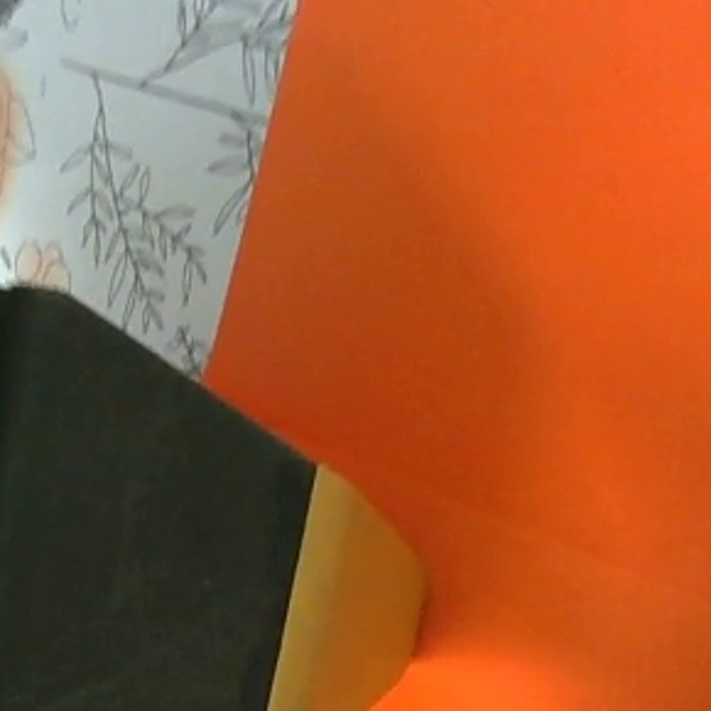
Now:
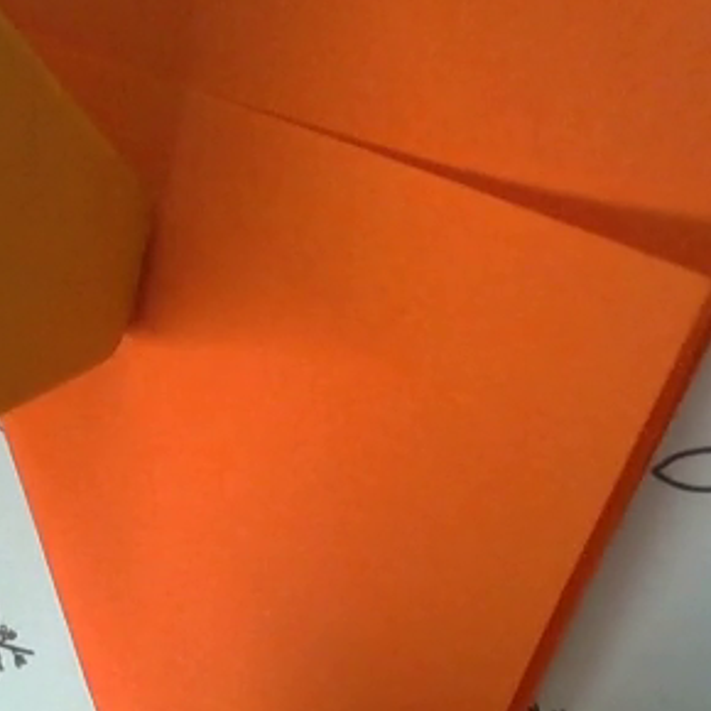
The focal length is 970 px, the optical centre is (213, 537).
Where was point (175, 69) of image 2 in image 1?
[441, 482]
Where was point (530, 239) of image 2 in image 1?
[702, 613]
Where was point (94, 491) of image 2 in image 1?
out of view
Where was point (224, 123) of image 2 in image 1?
[479, 520]
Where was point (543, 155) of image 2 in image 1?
[705, 562]
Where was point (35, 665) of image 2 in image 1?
out of view
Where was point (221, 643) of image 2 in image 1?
out of view
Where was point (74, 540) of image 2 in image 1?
out of view
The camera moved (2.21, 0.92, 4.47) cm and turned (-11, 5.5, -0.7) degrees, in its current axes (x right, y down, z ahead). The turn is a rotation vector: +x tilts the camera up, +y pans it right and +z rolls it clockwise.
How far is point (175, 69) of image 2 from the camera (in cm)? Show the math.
Match in image 1: (441, 482)
Lens distortion: small
Corrected for the turn = (441, 482) rotated by (11, -5.5, 0.7) degrees = (351, 296)
Parallax in y = 296 − 69 = 227 px
Pixels from centre = 296 − 537 = -241 px
Depth = (focal length × move down − pixels from centre × move ahead) ÷ parallax = (970 × 0.92 − (-241) × 4.47) ÷ 227 = (892.4 − (-1077.27)) ÷ 227 = 1969.67 ÷ 227 = 8.7 cm
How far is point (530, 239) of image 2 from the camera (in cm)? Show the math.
Match in image 1: (702, 613)
Lens distortion: small
Corrected for the turn = (702, 613) rotated by (11, -5.5, 0.7) degrees = (591, 432)
Parallax in y = 432 − 239 = 193 px
Pixels from centre = 432 − 537 = -105 px
Depth = (focal length × move down − pixels from centre × move ahead) ÷ parallax = (970 × 0.92 − (-105) × 4.47) ÷ 193 = (892.4 − (-469.35)) ÷ 193 = 1361.75 ÷ 193 = 7.1 cm
